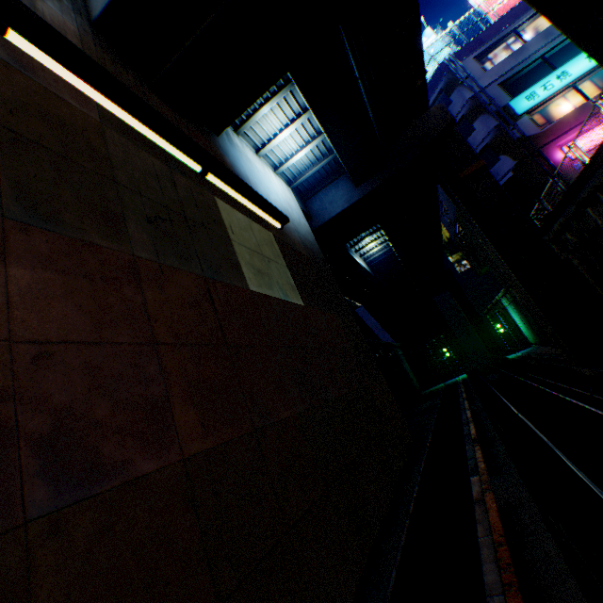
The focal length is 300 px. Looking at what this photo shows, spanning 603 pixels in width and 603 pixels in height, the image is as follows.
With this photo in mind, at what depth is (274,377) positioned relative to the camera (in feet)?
20.4

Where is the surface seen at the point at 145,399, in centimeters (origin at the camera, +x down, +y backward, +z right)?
(117, -360, -186)

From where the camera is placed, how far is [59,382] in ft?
9.64

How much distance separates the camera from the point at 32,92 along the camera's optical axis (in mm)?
4531

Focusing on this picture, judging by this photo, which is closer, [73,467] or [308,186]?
[73,467]

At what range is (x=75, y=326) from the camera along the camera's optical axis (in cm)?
334

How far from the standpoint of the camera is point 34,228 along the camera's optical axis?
350 centimetres

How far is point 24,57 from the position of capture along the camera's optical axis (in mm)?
4770

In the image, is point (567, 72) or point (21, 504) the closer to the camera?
point (21, 504)

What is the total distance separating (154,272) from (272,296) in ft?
12.2

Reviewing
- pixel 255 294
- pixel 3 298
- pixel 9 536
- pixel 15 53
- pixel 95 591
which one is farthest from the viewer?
pixel 255 294

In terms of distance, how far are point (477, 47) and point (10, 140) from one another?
29030 mm

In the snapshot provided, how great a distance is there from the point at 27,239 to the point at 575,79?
28.2 m

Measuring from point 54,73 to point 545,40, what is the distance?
92.4 feet

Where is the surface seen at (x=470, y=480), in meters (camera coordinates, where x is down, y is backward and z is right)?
(4.37, -7.39, 4.14)

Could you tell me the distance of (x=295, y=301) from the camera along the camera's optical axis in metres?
9.40

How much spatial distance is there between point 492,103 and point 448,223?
1645 centimetres

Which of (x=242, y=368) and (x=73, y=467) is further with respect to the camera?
(x=242, y=368)

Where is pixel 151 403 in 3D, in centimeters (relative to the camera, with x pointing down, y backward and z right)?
(123, -363, -181)

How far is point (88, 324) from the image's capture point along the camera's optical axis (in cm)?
346

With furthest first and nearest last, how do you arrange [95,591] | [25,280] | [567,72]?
[567,72] > [25,280] > [95,591]

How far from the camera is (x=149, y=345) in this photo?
4027 millimetres

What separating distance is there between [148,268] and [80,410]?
239 cm
